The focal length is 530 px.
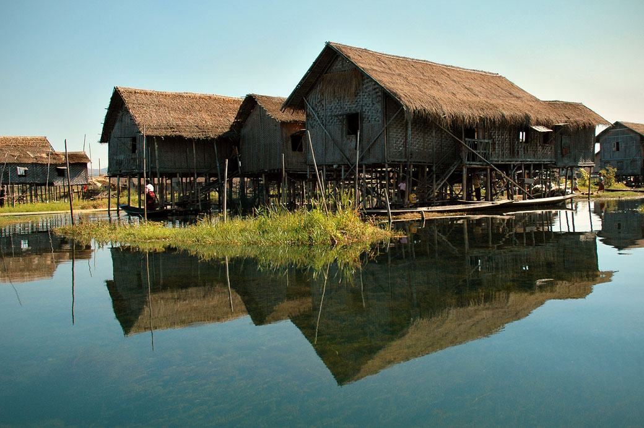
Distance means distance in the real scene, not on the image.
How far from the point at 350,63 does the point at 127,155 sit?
1206 centimetres

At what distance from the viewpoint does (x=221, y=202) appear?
1041 inches

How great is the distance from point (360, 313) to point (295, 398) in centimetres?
213

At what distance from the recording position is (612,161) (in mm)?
41594

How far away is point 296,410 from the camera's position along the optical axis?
3.60 meters

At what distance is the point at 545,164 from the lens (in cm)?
2452

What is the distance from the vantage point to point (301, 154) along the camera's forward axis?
72.9 feet

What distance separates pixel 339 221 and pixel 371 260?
2.17 m

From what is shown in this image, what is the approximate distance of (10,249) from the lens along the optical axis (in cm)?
1238

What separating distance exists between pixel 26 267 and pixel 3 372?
597 centimetres

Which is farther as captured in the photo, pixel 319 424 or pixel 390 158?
pixel 390 158

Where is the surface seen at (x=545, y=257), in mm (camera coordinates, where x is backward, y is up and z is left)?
(-8992, -736, -3772)

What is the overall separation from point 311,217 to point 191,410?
25.0 ft

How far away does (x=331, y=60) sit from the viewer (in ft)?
60.7

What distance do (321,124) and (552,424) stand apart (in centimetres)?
1651

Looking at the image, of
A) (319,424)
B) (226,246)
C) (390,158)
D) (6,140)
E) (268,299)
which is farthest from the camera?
(6,140)

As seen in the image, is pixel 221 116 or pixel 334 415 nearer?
pixel 334 415

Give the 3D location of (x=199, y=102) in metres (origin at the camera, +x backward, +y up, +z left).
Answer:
(-24.88, 5.21, 5.73)

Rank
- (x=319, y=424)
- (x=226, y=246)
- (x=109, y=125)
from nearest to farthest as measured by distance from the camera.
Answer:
(x=319, y=424) < (x=226, y=246) < (x=109, y=125)

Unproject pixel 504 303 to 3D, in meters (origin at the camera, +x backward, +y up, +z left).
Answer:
(-6.04, -1.01, -2.06)

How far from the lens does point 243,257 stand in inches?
383

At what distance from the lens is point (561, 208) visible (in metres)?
21.3

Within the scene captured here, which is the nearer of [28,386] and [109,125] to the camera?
[28,386]
